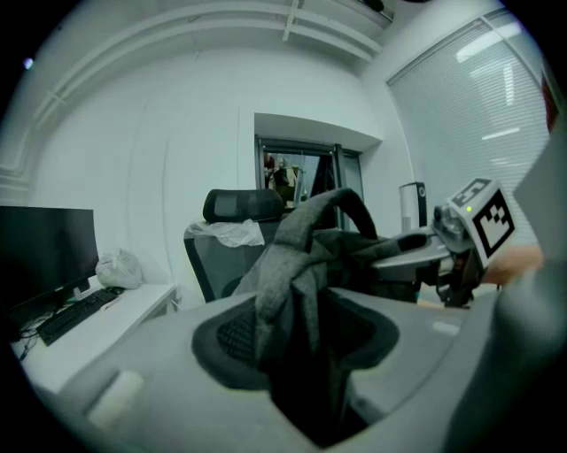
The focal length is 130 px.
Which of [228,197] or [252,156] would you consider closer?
[228,197]

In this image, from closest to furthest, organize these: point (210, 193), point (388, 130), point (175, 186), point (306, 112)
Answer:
point (210, 193)
point (175, 186)
point (306, 112)
point (388, 130)

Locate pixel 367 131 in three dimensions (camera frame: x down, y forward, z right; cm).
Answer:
(-94.4, 106.0, 78.8)

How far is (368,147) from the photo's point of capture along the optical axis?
1299 mm

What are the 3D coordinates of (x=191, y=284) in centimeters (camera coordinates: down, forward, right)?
(39.8, 74.0, -64.8)

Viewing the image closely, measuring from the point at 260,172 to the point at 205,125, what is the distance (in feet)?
1.857

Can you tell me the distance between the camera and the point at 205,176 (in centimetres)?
74.3

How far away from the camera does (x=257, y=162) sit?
1100 mm

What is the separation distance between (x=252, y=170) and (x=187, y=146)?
1.638 feet

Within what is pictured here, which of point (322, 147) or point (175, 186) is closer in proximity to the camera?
point (175, 186)

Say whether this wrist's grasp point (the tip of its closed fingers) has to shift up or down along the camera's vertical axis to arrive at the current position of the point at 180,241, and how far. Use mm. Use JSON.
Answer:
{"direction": "down", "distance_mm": 54}

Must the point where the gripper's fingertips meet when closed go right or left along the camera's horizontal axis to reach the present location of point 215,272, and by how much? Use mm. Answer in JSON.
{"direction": "left", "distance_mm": 330}

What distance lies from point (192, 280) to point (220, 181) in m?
0.673

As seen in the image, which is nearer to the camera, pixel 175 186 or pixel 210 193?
pixel 210 193

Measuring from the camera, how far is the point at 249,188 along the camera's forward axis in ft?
2.655

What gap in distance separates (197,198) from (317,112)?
1.145 metres

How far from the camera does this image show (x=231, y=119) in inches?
29.79

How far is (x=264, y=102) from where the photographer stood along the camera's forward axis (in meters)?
0.804

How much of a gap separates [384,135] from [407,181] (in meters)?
0.564

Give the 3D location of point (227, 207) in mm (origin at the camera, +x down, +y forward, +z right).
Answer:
(-88, 618, -299)

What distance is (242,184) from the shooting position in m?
0.799

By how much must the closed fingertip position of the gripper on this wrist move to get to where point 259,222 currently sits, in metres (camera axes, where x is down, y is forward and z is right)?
(-0.068, 0.585, -0.162)

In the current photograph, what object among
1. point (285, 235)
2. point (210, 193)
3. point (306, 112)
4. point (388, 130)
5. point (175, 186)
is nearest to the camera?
point (285, 235)

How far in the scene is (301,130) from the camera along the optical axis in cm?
104.3

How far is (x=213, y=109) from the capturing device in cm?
71.7

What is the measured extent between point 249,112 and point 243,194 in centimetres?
66.4

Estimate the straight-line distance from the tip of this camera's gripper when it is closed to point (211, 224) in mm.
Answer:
587
